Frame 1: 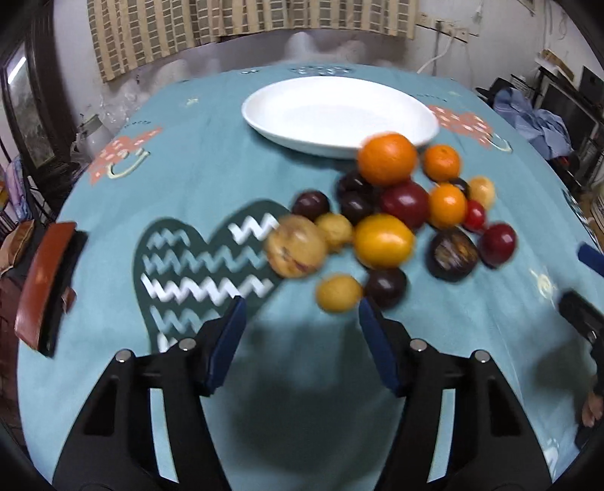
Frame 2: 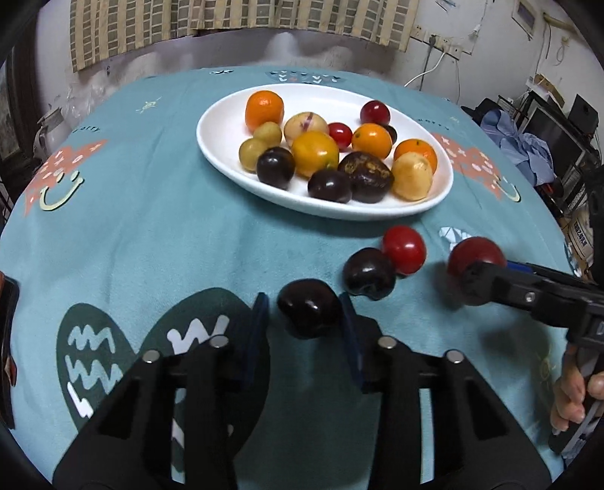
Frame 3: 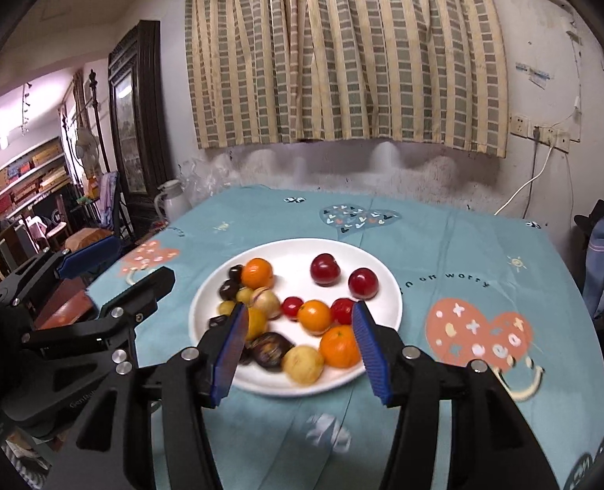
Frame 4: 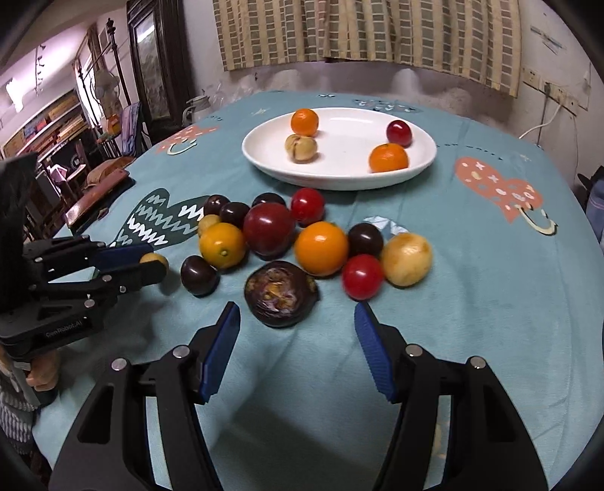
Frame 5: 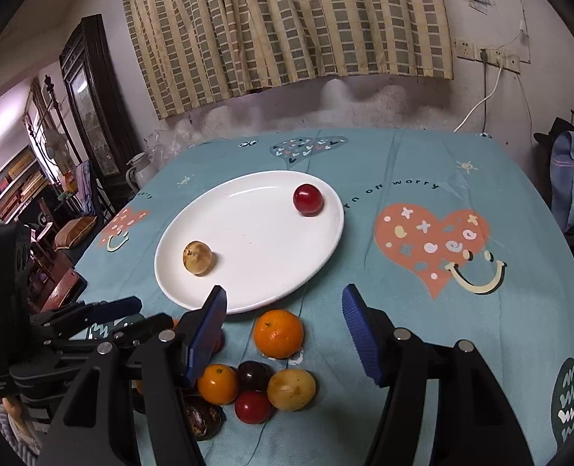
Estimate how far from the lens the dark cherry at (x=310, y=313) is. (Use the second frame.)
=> 10.6 cm
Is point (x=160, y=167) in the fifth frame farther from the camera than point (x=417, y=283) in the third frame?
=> Yes
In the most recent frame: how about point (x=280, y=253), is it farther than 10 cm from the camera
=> Yes
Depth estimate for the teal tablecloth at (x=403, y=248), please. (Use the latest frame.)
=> 23.6 cm
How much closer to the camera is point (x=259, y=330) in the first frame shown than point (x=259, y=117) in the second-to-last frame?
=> 32.5 cm
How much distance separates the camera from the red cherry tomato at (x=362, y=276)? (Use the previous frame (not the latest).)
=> 14.4 cm
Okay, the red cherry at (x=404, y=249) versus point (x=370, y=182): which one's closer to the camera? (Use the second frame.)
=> The red cherry at (x=404, y=249)
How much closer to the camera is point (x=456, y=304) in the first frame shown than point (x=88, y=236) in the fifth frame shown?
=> 119.5 cm
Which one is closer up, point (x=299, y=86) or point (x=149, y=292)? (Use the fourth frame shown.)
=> Point (x=149, y=292)
